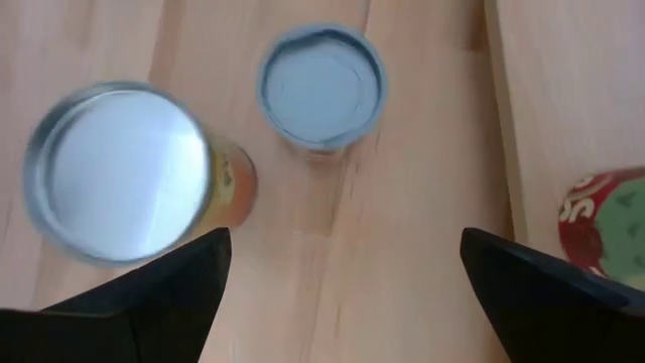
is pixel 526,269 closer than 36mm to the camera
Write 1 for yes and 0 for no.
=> 0
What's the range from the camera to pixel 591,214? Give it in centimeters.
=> 15.1cm
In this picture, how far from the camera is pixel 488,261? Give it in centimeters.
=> 9.2cm
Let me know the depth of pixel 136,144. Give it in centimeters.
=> 12.0cm
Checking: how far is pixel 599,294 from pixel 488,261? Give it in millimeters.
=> 31mm
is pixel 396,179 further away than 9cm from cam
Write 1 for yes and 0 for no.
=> 1
